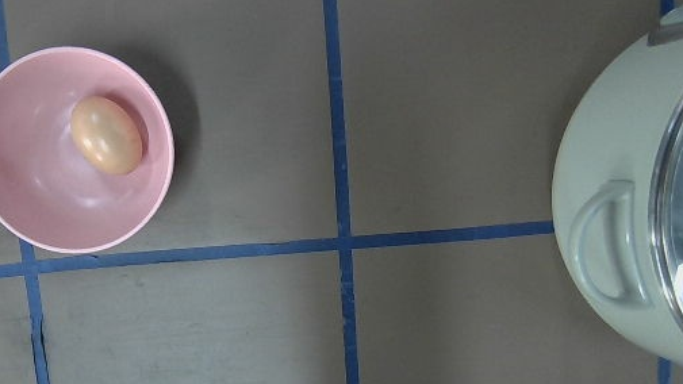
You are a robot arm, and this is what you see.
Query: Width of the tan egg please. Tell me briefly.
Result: Best guess: 1.6 in.
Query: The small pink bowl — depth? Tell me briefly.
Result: Roughly 17.9 in.
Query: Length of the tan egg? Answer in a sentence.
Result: I'd guess 2.3 in.
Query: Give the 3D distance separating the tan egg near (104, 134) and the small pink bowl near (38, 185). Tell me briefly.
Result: Looks like 2.7 in.
